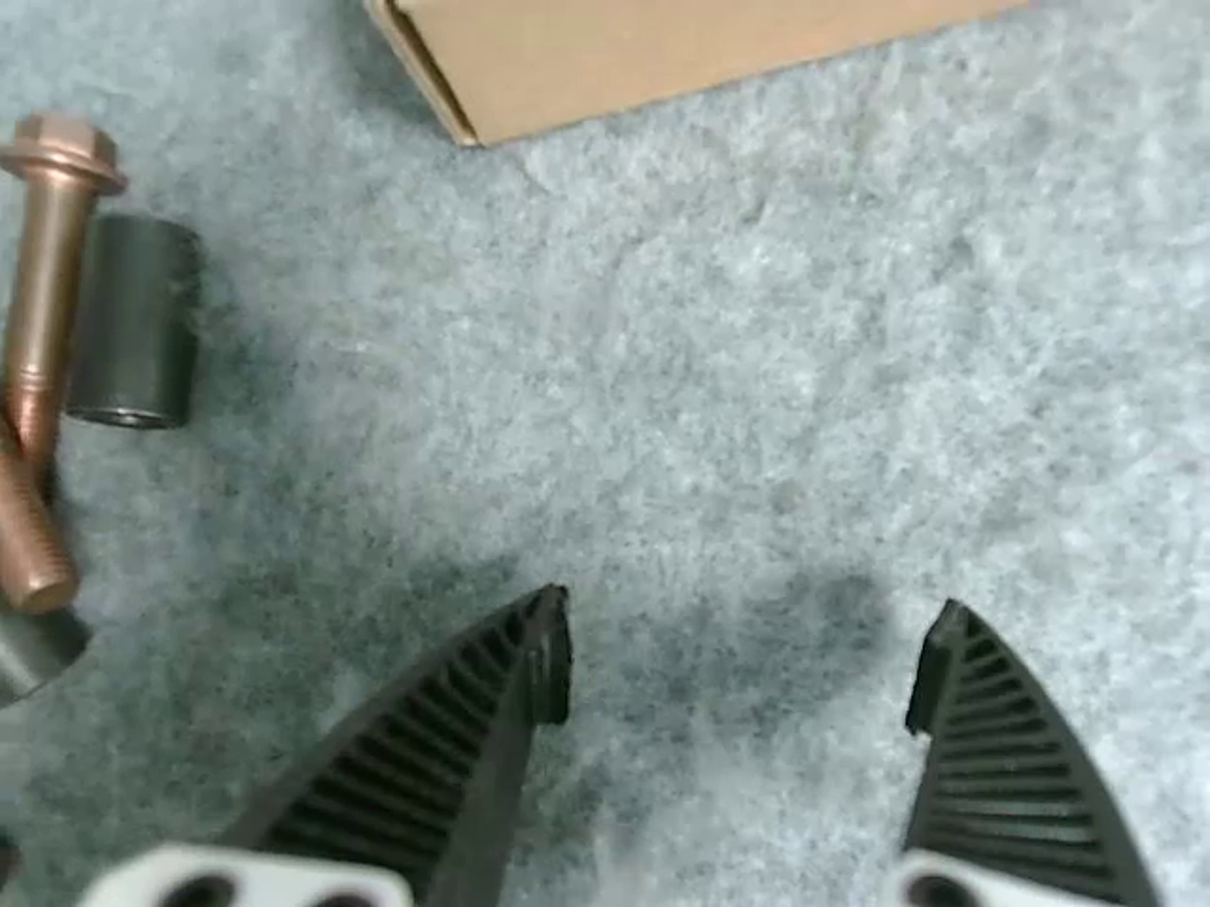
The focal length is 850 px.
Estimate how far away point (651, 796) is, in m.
0.133
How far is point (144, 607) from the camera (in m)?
0.148
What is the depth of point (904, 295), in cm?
13.9
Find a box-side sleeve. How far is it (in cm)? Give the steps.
Position in the image: (135, 320)
Edge pixels: (125, 425), (151, 219)
Size in pixels = sqrt((151 - 125)**2 + (425 - 219)**2) = 208 px
Actual size ~ 3.5 cm
Distance from the camera = focal length * actual size / size in pixels = 850 * 3.5 / 208 = 14.3 cm
